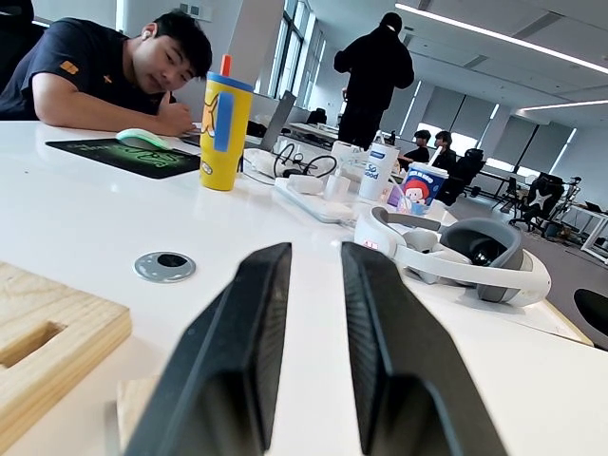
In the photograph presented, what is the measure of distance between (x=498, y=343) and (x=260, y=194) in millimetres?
505

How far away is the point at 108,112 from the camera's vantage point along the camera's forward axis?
785 mm

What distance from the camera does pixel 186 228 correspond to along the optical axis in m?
0.399

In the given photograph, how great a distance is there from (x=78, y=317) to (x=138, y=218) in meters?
0.229

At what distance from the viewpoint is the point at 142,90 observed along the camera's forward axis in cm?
100.1

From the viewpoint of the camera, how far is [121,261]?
293 mm

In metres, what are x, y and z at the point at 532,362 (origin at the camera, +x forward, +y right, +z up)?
(0.328, 0.253, -0.139)

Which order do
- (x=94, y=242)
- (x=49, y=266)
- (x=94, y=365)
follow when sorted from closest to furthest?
1. (x=94, y=365)
2. (x=49, y=266)
3. (x=94, y=242)

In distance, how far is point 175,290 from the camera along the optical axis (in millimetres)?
276

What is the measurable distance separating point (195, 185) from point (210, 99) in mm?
163

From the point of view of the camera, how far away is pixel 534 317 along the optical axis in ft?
1.429

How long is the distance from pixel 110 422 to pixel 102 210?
31.0 cm

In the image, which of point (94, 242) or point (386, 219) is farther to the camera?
point (386, 219)

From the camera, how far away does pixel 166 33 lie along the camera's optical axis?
0.894 m

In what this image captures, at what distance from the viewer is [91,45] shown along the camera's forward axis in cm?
82.1

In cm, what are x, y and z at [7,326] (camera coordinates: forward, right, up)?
(16.7, -17.8, -5.0)

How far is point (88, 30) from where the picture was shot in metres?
0.819

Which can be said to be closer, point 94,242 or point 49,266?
point 49,266

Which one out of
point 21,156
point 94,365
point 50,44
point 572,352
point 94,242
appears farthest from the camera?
point 50,44

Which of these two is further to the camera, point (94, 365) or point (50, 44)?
point (50, 44)

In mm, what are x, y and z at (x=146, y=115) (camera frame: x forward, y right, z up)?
(888, -501, 386)

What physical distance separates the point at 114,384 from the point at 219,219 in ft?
0.994

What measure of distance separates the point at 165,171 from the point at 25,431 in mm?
544
